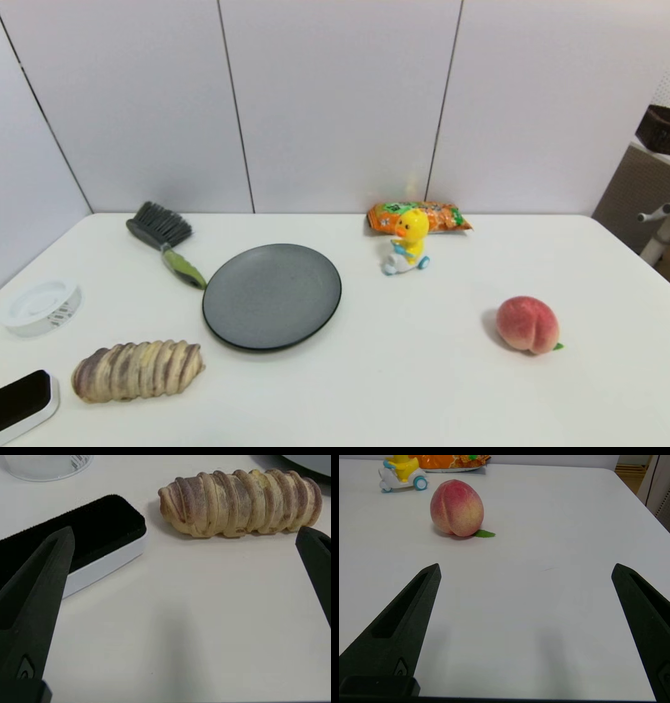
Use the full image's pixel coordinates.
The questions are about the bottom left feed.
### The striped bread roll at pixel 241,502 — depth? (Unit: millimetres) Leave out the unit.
248

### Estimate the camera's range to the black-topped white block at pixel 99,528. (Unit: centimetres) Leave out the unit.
22.7

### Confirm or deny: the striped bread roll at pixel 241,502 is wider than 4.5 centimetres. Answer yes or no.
yes

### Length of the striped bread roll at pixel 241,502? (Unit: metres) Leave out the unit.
0.144

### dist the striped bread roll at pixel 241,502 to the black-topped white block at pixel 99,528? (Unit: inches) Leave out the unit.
4.7

